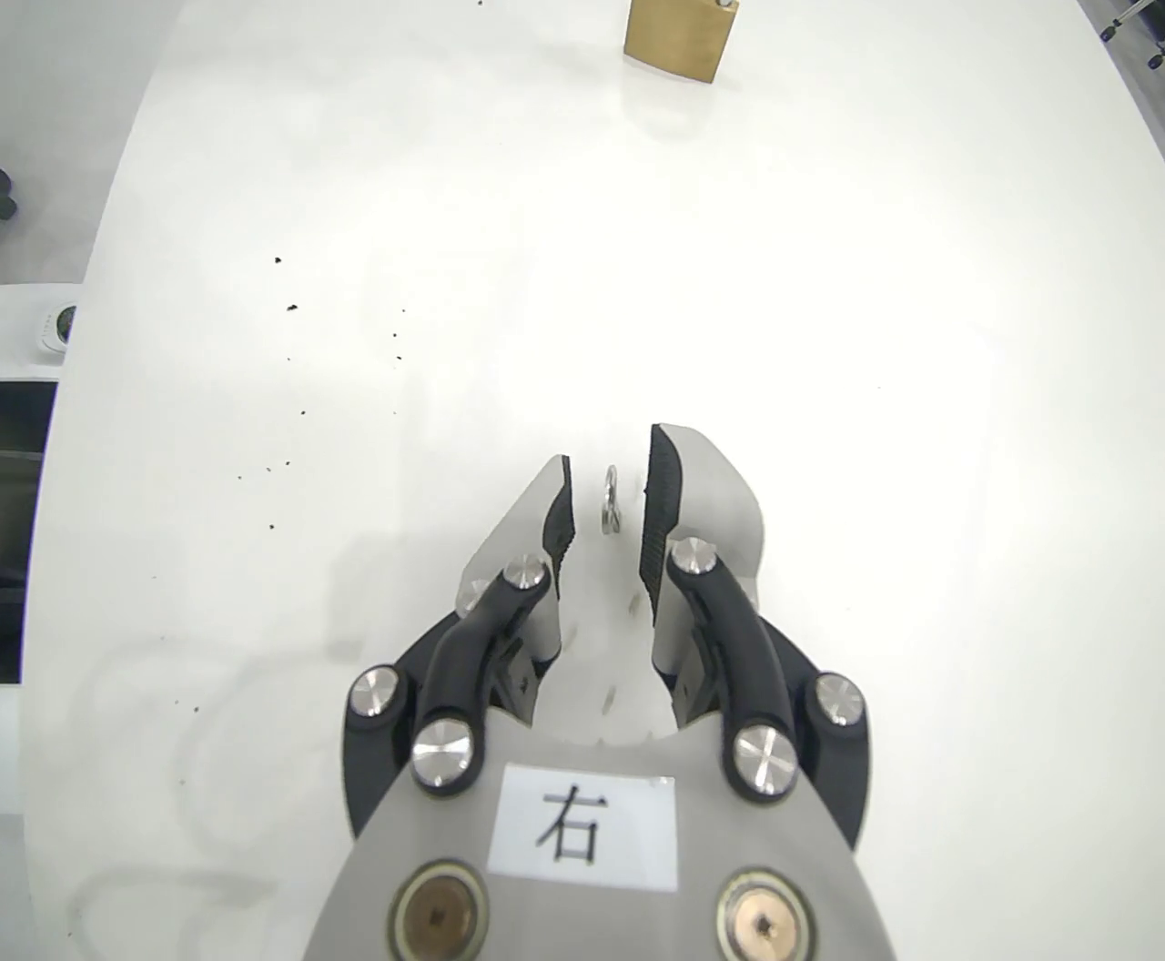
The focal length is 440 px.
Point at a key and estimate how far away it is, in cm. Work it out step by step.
Pixel: (609, 509)
Opposite edges: (611, 465), (611, 533)
Size in pixels = 533 - 465 = 68 px
True size: about 2.3 cm
Depth = focal length * true size / size in pixels = 440 * 2.3 / 68 = 14.9 cm
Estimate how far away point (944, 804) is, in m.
0.13
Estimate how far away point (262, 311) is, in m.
0.15
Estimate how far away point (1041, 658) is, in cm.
14.6
